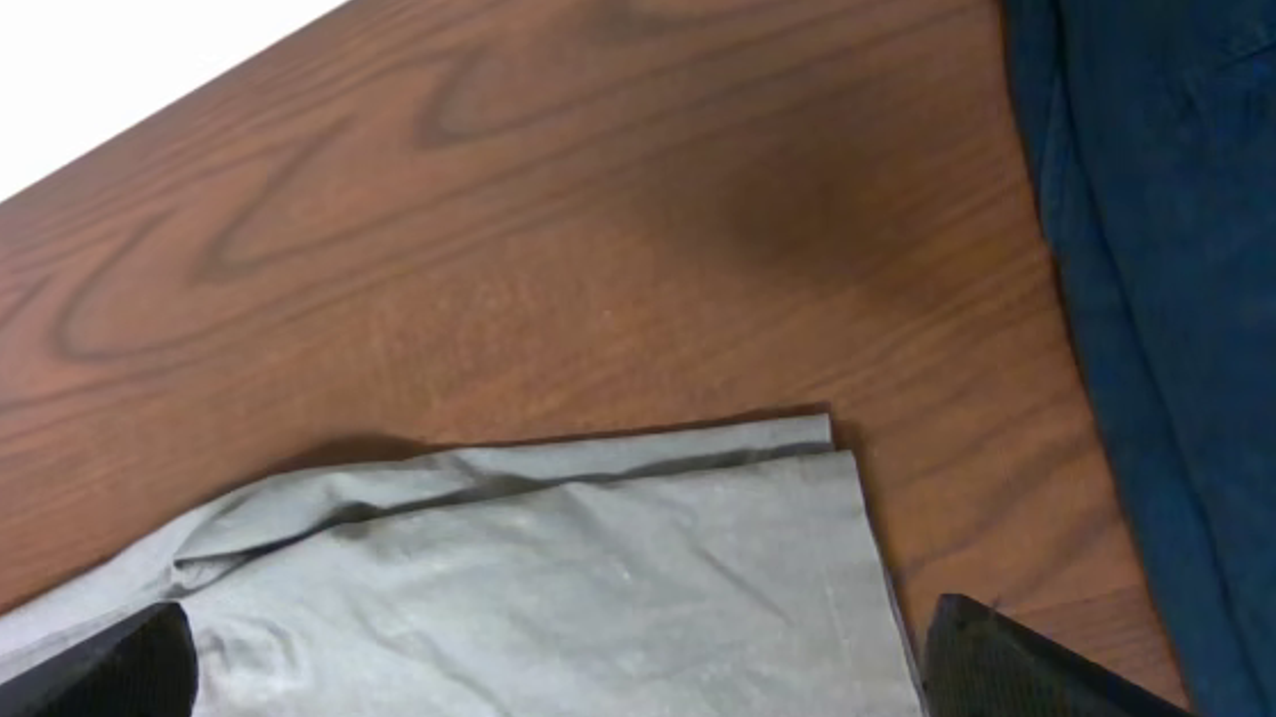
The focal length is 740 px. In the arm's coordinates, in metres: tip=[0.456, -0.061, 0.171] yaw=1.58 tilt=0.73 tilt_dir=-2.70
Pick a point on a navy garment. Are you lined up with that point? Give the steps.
Navy garment: pixel (1149, 60)
Spot straight below the gripper: (731, 596)
Offset right in the image ≈ 0.142 m
Offset up in the image ≈ 0.169 m
Image right, in the arm's axes = (cos(yaw), sin(yaw)) = (cos(1.58), sin(1.58)) = (-0.009, 1.000)
Image up, in the arm's axes = (-sin(yaw), cos(yaw)) = (-1.000, -0.009)
Move = offset right × image right + offset up × image up = 0.142 × (-0.009, 1.000) + 0.169 × (-1.000, -0.009) = (-0.170, 0.140) m
New position = tip + move = (0.456, -0.061) + (-0.170, 0.140) = (0.286, 0.079) m
Length of the move = √((-0.170)² + 0.140²) = 0.220 m
Lined up (within 0.02 m)? 0.220 ≥ 0.02, so no
